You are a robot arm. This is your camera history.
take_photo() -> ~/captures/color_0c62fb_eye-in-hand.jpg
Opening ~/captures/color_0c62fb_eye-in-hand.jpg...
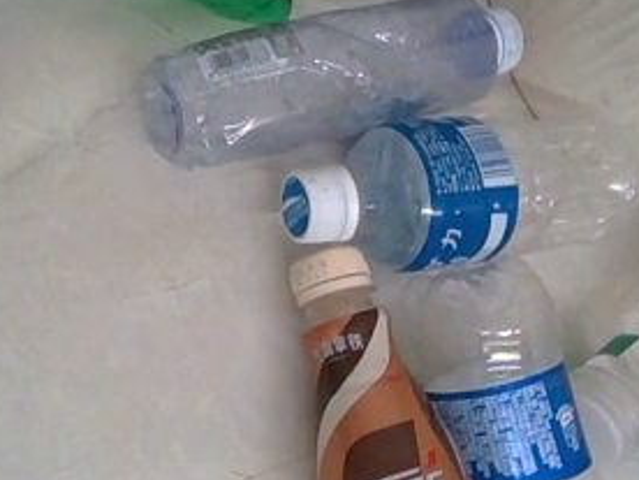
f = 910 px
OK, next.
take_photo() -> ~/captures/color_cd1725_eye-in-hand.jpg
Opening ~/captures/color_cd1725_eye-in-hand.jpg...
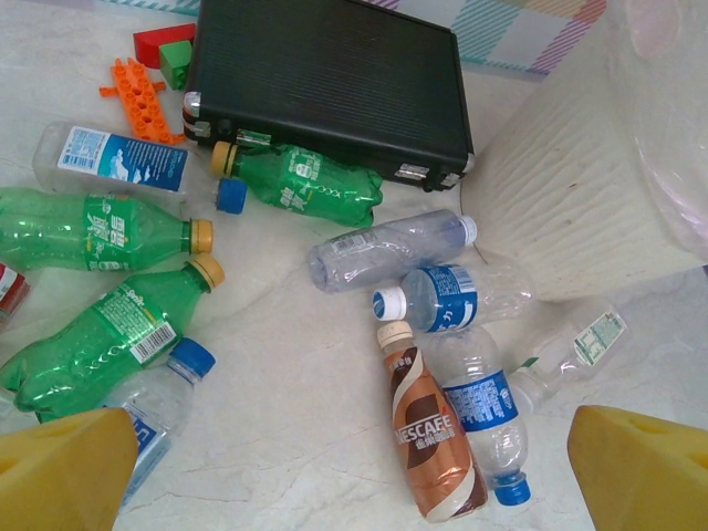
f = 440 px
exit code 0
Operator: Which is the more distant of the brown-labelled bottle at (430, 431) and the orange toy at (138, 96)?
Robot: orange toy
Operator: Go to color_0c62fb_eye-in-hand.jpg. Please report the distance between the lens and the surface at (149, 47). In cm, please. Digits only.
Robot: 38.7
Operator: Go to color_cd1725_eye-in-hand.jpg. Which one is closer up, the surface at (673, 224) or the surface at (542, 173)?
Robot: surface at (673, 224)
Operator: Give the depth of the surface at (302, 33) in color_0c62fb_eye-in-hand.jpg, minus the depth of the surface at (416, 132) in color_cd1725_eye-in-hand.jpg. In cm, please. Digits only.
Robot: -8.6
